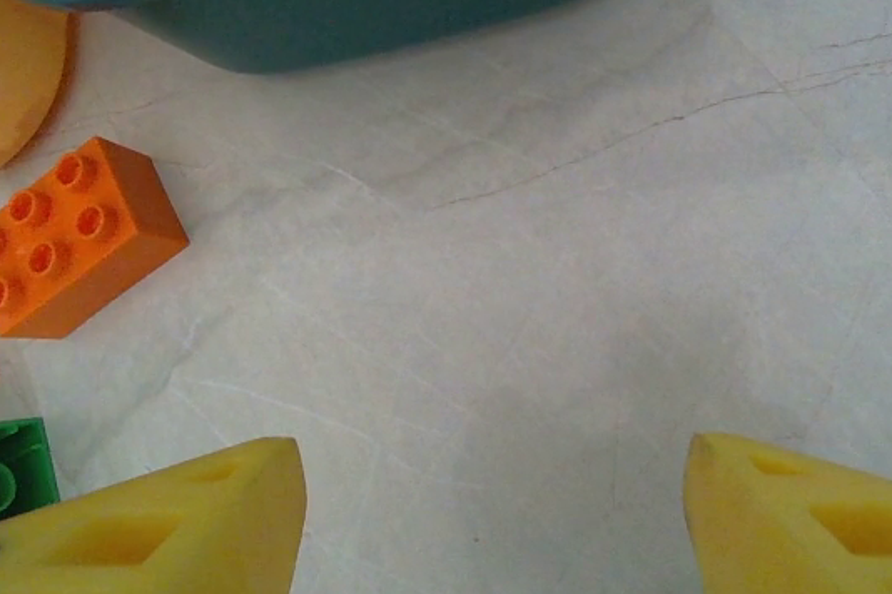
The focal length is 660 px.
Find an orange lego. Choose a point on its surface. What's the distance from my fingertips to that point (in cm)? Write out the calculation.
Where the fingertips would meet: pixel (492, 469), depth ~ 9.3 cm
Orange lego: pixel (76, 237), depth ~ 16.3 cm
Ahead = object depth - fingertip depth = 16.3 - 9.3 = 7.0 cm
Right of the fingertips ~ -10.3 cm
Down from the fingertips ~ -3.1 cm
Distance = sqrt(ahead**2 + right**2 + down**2) = sqrt(7.0**2 + (-10.3)**2 + (-3.1)**2) = 12.8 cm
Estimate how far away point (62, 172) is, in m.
0.17
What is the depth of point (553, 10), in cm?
16.2
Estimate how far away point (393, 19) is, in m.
0.15
